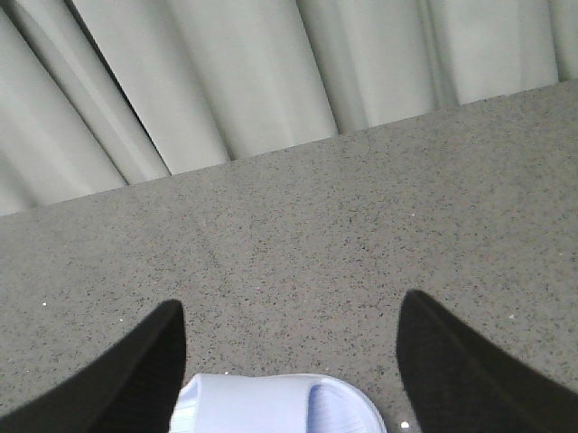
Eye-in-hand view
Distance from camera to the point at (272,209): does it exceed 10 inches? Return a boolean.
True
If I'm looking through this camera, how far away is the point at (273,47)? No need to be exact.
22 inches.
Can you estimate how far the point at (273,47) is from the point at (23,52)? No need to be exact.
13 inches.
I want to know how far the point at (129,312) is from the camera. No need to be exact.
19 inches.
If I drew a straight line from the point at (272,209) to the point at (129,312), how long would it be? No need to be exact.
8 inches.
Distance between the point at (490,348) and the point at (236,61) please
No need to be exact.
23 inches.
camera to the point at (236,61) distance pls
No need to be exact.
24 inches.
